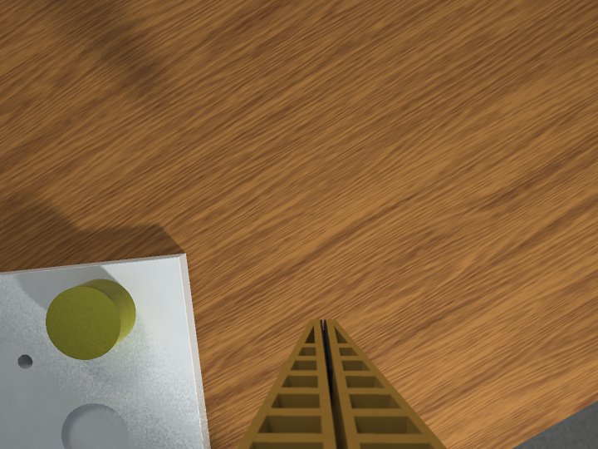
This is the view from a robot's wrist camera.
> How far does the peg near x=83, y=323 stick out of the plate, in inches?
0.8
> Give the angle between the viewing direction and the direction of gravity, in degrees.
4
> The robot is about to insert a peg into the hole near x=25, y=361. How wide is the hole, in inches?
0.4
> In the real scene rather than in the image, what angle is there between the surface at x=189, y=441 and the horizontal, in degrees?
0
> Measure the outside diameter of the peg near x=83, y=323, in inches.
1.8
